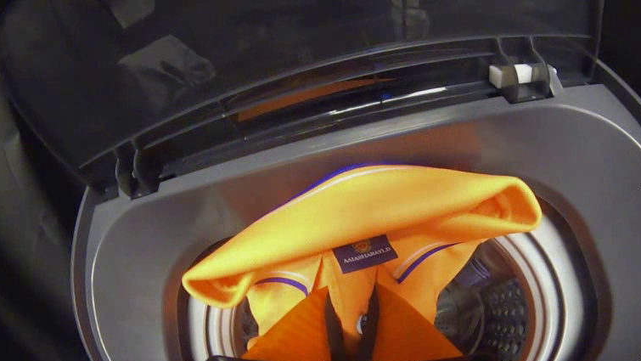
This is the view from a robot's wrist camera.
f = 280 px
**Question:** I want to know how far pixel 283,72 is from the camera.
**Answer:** Maybe 117 millimetres.

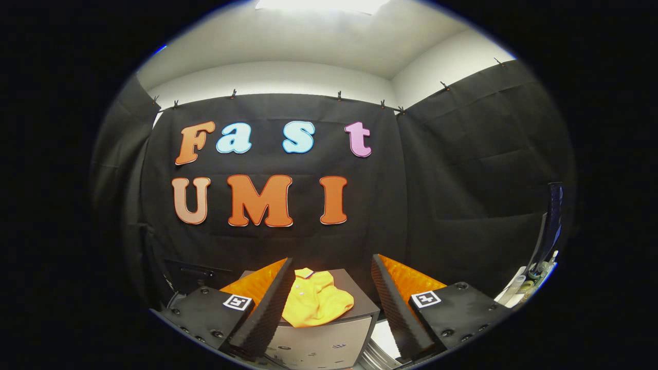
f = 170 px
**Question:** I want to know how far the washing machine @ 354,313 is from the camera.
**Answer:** Maybe 307 millimetres.

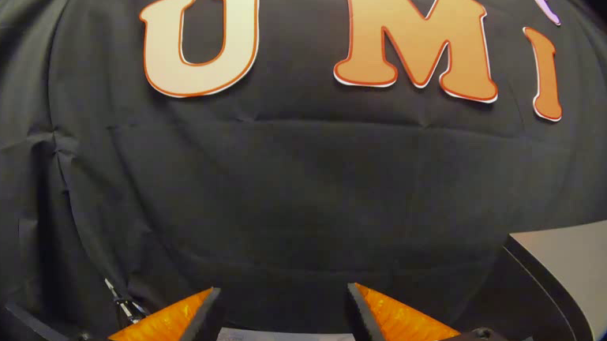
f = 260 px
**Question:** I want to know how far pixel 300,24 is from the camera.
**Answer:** Maybe 434 millimetres.

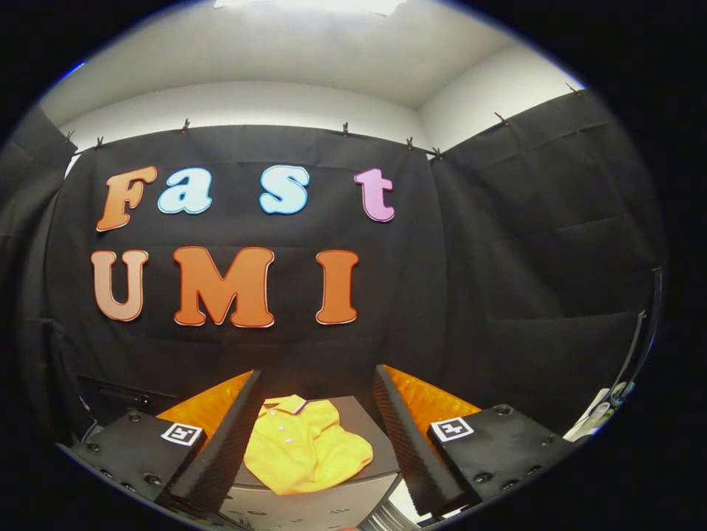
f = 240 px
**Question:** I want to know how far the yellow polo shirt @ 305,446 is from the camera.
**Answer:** Maybe 285 millimetres.

